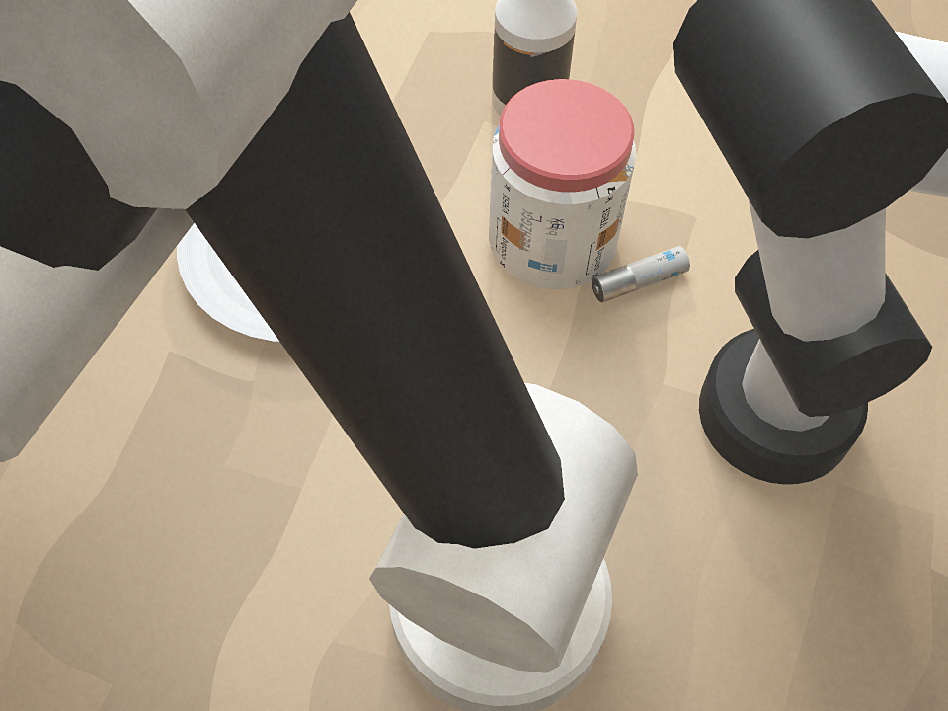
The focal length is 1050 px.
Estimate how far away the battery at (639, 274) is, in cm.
71.4
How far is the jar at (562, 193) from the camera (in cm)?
67.0
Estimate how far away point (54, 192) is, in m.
0.273
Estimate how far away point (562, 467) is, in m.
0.452
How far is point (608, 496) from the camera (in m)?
0.465
